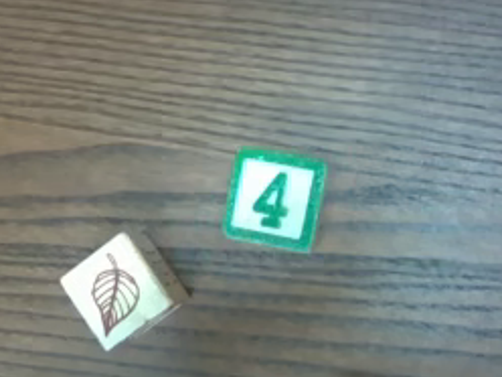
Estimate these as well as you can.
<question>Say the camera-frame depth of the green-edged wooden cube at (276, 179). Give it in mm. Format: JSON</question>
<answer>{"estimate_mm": 210}</answer>
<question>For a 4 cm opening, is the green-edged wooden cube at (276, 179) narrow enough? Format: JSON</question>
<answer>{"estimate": true}</answer>
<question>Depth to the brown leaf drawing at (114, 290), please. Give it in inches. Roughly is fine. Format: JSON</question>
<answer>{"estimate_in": 9}</answer>
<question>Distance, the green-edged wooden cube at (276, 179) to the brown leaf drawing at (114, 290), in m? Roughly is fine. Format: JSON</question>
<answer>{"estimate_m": 0.07}</answer>
